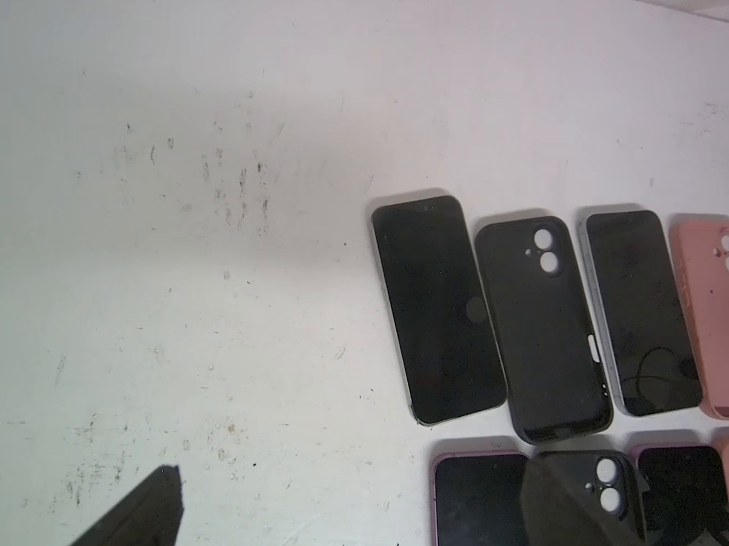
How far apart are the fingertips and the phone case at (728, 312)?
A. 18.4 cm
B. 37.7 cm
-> B.
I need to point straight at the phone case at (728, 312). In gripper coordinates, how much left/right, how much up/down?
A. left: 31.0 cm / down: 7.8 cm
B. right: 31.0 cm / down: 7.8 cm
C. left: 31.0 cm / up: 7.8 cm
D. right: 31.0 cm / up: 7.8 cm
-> B.
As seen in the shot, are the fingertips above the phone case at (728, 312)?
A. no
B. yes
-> A.
